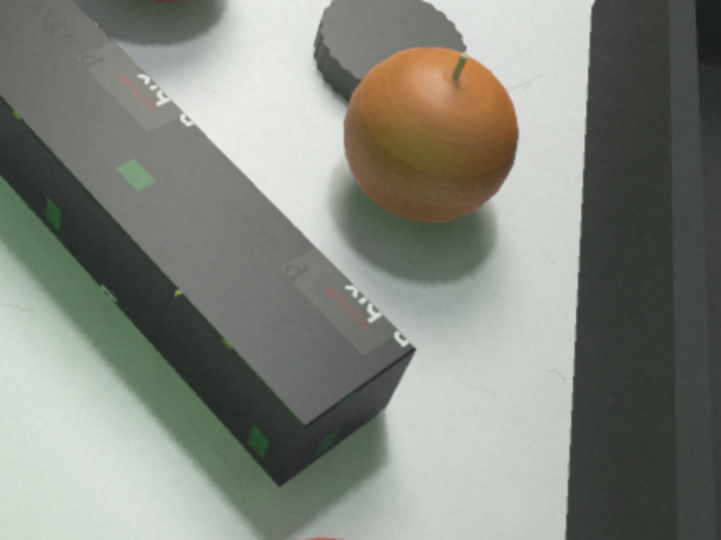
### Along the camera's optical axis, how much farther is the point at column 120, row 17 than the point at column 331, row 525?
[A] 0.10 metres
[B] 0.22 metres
A

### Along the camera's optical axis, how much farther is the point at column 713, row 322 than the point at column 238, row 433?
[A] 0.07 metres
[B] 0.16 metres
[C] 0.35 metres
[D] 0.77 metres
A

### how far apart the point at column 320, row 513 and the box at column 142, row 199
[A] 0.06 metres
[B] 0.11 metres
B

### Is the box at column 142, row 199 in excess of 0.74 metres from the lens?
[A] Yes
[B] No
B

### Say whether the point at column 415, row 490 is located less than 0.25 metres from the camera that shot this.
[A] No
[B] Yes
A

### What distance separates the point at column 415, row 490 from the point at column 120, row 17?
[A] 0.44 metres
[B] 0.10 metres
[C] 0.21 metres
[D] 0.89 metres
C

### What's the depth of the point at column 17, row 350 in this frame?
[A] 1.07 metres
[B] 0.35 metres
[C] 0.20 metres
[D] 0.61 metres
B

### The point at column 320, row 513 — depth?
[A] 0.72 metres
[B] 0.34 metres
B

